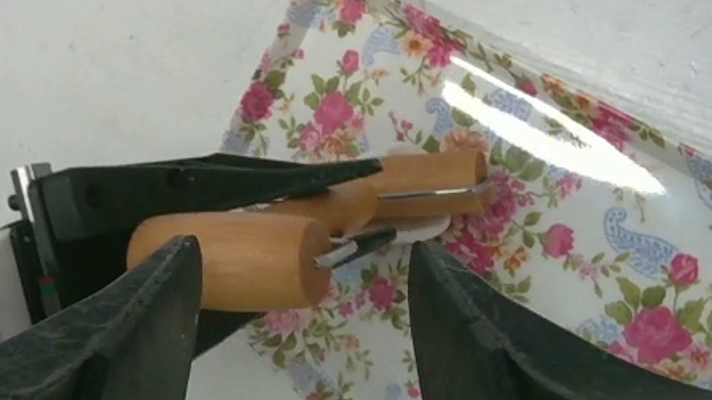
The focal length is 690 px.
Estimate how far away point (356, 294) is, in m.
0.387
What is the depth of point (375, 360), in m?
0.377
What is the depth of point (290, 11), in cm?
42.1
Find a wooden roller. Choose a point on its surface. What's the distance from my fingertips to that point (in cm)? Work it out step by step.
Where the fingertips would meet: at (302, 253), depth: about 14.9 cm
Wooden roller: at (258, 247), depth: about 20.4 cm
Ahead = object depth - fingertip depth = 20.4 - 14.9 = 5.5 cm
Right of the fingertips: about -1.4 cm
Down from the fingertips: about 0.5 cm
Total distance = sqrt(ahead^2 + right^2 + down^2) = sqrt(5.5^2 + (-1.4)^2 + 0.5^2) = 5.7 cm
